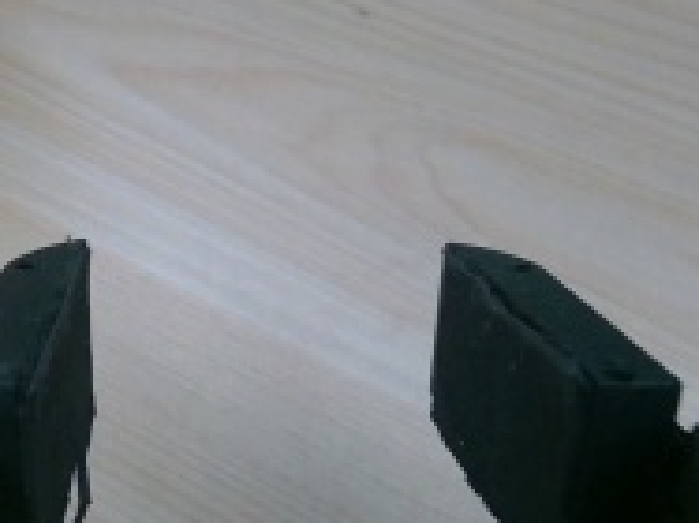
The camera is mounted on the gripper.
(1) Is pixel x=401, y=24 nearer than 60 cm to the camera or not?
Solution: Yes
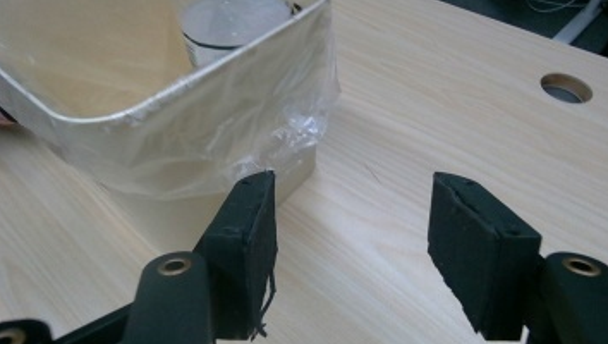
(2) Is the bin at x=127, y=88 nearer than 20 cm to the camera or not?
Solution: No
